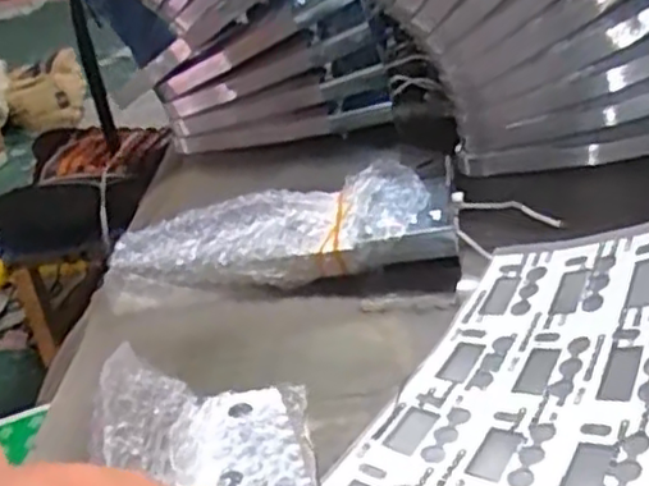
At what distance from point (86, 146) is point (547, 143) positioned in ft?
3.809

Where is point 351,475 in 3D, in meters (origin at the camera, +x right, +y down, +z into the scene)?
(0.009, 0.079, 0.282)

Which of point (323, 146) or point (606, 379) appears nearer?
point (606, 379)

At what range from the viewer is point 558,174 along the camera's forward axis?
476 millimetres

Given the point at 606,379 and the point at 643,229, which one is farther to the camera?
the point at 643,229

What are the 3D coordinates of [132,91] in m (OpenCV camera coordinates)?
(-0.346, -0.274, 1.497)

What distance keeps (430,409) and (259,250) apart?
4.95 inches

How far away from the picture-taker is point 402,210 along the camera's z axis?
1.268ft

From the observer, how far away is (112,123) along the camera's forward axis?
1.424m

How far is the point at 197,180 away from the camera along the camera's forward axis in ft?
1.878

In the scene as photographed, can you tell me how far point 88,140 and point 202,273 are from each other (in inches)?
46.21

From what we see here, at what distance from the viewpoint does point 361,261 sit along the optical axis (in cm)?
37.6

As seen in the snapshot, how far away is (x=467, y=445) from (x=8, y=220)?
111.9cm

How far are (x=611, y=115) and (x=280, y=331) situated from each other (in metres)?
0.225

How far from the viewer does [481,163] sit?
0.485 metres

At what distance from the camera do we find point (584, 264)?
1.095 ft

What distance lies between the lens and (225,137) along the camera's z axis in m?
0.566

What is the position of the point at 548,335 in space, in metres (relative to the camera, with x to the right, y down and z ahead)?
(0.087, 0.036, 0.317)

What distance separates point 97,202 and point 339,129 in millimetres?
847

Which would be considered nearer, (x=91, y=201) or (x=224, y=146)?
(x=224, y=146)

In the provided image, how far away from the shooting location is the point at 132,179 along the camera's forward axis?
136.7 cm

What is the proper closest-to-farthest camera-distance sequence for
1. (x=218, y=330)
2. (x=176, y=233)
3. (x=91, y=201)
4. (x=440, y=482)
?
(x=440, y=482) < (x=218, y=330) < (x=176, y=233) < (x=91, y=201)

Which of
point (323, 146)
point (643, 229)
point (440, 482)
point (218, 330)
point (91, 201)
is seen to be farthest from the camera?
point (91, 201)
